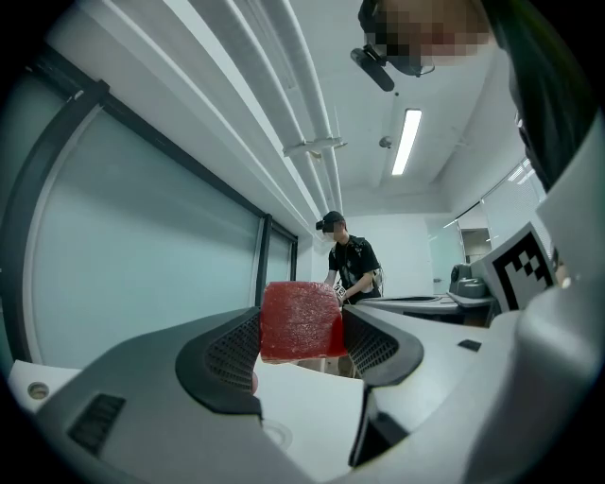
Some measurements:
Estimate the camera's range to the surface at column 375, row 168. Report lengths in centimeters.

Around 256.7 centimeters

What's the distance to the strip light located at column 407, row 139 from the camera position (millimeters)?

Around 1397 millimeters

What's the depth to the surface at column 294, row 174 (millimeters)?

Around 1281 millimeters

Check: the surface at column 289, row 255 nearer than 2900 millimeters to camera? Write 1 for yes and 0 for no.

1

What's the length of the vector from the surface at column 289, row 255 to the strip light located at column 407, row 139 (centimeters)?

Around 243.3 centimeters

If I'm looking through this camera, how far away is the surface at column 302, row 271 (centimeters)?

Around 225.2 centimeters

